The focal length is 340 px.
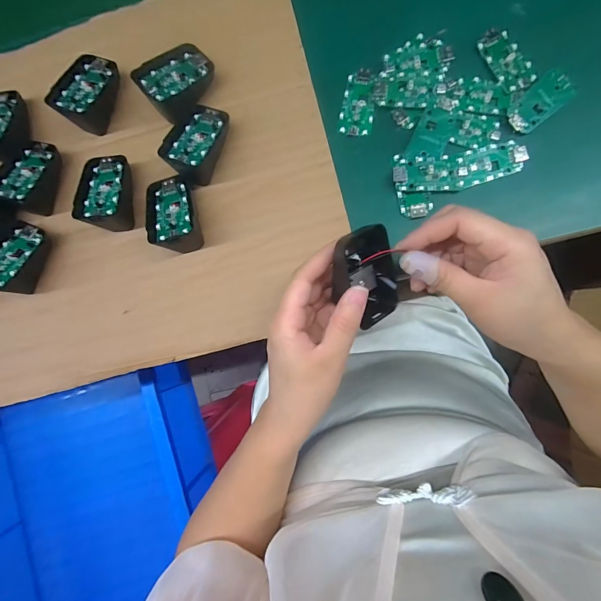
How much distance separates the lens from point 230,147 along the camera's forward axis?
332mm

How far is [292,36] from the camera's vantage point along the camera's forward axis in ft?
1.083

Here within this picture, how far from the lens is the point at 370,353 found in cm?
43.2

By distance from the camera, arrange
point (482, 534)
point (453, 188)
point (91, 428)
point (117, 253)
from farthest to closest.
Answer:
point (91, 428) > point (117, 253) > point (453, 188) > point (482, 534)

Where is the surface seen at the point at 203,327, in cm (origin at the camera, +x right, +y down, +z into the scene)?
(-9.3, 2.6, 32.4)

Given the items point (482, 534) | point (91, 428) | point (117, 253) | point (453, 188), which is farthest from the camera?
point (91, 428)

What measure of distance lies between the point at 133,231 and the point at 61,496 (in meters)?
0.575

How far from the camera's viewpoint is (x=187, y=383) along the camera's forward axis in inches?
22.90

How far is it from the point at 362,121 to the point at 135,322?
29.3cm

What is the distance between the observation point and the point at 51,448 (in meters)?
0.620

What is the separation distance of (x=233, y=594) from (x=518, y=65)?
48.4 centimetres

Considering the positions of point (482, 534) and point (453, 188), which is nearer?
point (482, 534)

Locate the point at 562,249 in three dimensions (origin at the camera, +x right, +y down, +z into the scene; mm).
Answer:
(496, -96, 635)

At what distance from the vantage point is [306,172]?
327 mm

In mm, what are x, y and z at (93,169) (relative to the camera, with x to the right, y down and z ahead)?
(-197, -124, 320)

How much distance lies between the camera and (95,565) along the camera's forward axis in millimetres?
601

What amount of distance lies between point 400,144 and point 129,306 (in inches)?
11.98

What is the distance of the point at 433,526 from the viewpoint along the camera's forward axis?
21.3 centimetres

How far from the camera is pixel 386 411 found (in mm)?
329

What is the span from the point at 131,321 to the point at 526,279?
0.328m

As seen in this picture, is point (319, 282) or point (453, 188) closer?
point (319, 282)

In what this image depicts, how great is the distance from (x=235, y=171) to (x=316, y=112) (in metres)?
0.097

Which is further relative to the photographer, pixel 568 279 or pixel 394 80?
pixel 568 279
